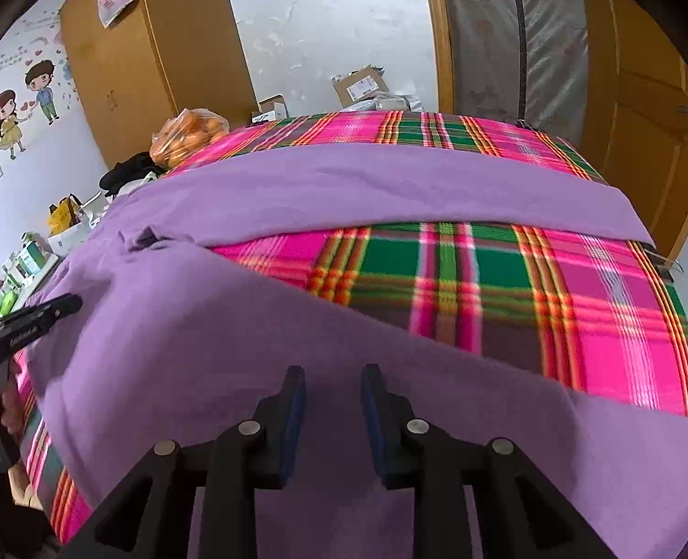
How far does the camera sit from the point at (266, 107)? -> 127.8 centimeters
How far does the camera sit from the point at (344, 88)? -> 103.4 centimeters
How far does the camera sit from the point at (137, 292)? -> 18.7 centimeters
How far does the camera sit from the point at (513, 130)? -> 39.5 centimeters
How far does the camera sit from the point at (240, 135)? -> 54.8 centimeters
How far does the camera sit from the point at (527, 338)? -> 12.9 centimeters
